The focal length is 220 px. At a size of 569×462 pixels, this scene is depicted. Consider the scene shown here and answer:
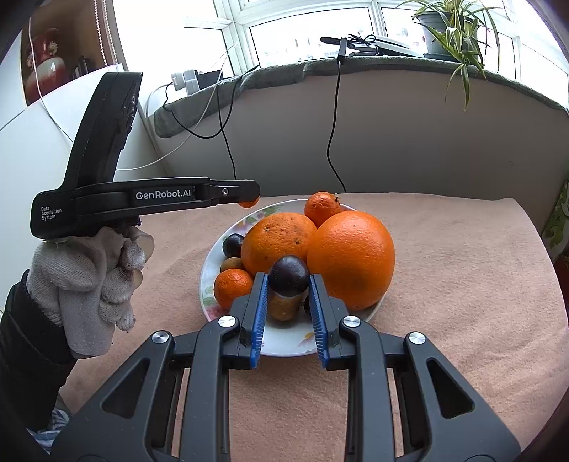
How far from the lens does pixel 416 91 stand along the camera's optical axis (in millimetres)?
277

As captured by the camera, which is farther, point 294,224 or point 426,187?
point 426,187

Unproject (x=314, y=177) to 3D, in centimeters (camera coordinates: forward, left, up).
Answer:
(45.1, -6.0, 9.8)

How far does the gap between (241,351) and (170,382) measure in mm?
29

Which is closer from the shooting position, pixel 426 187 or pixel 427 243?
pixel 427 243

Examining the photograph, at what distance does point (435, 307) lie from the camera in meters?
0.15

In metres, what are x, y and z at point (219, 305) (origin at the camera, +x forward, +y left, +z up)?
(0.181, 0.060, -0.073)

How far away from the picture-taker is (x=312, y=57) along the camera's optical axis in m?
0.89

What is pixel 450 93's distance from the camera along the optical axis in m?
0.25

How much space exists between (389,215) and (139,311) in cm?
34.1

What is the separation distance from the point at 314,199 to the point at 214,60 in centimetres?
103.0

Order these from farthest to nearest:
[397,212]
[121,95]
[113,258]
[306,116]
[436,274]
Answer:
1. [306,116]
2. [397,212]
3. [436,274]
4. [113,258]
5. [121,95]

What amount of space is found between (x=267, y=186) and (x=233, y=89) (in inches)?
9.10

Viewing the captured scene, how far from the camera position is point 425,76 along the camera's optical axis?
254 millimetres

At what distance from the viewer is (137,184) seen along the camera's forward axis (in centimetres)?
9.3

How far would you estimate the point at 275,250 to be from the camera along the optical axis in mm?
172

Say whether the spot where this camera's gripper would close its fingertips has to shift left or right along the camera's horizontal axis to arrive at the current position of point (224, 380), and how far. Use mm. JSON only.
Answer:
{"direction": "left", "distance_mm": 19}

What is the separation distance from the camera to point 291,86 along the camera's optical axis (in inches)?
13.40

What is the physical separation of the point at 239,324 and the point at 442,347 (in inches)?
6.41

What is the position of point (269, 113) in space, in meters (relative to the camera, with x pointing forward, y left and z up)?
(0.385, 0.031, 0.214)

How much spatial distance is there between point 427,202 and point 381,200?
6.8cm

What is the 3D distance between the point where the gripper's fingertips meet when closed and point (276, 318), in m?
0.06

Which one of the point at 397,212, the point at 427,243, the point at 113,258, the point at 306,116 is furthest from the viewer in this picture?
the point at 306,116

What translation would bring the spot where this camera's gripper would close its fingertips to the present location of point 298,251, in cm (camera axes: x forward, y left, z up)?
(4.3, -0.9, 1.6)

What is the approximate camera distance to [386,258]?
127 mm

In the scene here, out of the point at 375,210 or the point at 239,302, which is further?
the point at 375,210

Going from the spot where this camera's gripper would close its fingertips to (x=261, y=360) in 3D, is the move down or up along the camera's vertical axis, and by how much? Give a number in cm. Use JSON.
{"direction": "down", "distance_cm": 7.6}
